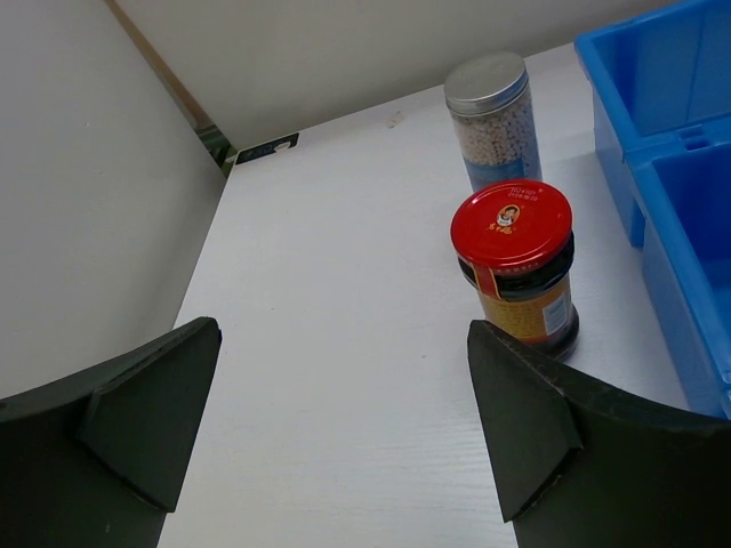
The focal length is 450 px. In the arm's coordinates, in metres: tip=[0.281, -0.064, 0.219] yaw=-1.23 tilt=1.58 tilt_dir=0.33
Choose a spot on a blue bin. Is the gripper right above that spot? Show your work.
Blue bin: pixel (658, 67)
Going straight down, the gripper lands at: (461, 492)
Gap right in the image ≈ 0.221 m
Gap up in the image ≈ 0.286 m
Image right, in the arm's axes = (cos(yaw), sin(yaw)) = (cos(-1.23), sin(-1.23)) = (0.334, -0.942)
Image up, in the arm's axes = (-sin(yaw), cos(yaw)) = (0.942, 0.334)
Move = gap right × image right + gap up × image up = 0.221 × (0.334, -0.942) + 0.286 × (0.942, 0.334) = (0.343, -0.113) m
Goal = tip + move = (0.281, -0.064) + (0.343, -0.113) = (0.624, -0.177) m
Length of the move = √(0.343² + (-0.113)²) = 0.361 m
Lined up (within 0.02 m)? 0.361 ≥ 0.02, so no
